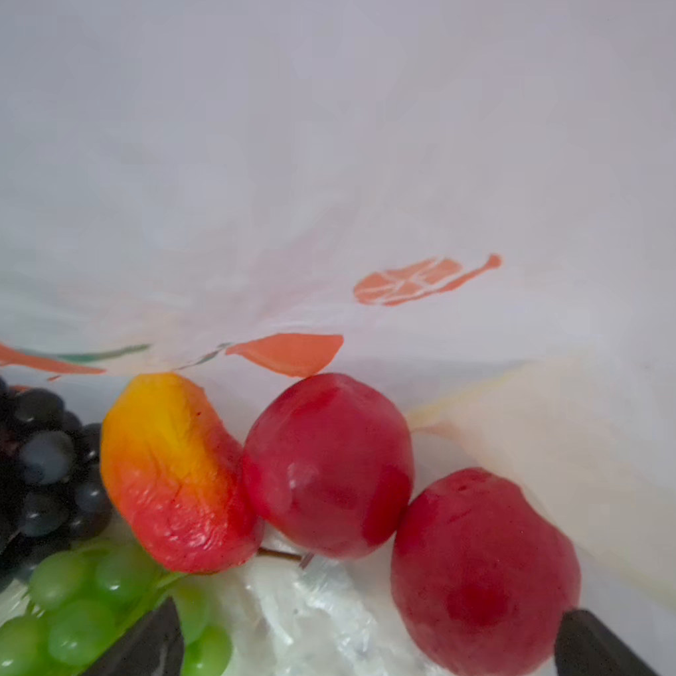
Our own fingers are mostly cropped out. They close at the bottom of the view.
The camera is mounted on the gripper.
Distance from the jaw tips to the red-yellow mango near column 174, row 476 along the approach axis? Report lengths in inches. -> 2.5 inches
